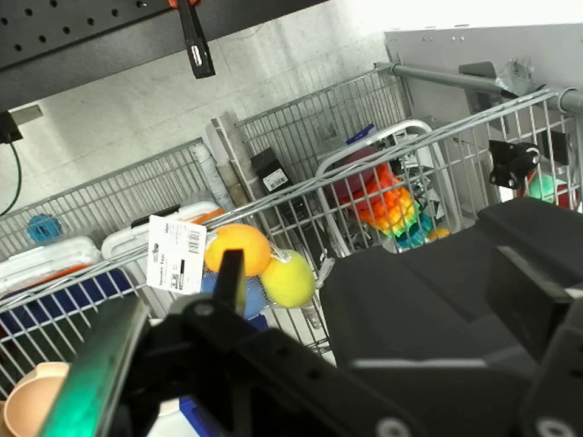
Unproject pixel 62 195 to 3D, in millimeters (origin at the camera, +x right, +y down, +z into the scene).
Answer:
(-634, -63, 1228)

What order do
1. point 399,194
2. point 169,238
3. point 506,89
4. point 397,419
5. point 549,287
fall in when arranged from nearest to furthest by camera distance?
point 397,419
point 549,287
point 169,238
point 506,89
point 399,194

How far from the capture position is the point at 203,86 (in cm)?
122.4

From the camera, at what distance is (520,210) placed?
0.577 metres

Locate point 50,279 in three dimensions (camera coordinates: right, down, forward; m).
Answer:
(-0.551, 0.139, 1.013)

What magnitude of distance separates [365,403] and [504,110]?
0.656 m

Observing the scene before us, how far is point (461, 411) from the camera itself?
83mm

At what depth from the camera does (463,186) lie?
1.088m

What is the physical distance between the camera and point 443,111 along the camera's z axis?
1012 mm

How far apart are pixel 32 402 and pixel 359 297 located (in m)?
0.473

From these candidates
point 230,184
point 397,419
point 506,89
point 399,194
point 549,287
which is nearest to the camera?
point 397,419

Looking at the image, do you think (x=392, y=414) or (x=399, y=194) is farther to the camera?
(x=399, y=194)

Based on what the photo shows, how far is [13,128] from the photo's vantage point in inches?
21.74

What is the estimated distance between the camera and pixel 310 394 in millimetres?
79

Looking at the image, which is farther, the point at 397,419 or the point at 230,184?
the point at 230,184

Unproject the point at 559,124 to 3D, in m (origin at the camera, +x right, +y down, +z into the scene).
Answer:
(0.392, -0.138, 0.657)

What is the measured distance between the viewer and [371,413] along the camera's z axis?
0.072 metres

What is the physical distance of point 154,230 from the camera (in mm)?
566

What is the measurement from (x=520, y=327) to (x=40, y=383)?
0.633 m

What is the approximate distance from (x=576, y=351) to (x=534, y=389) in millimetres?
21

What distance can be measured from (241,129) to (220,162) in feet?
0.400

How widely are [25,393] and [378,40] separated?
44.35 inches

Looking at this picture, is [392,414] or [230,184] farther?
[230,184]
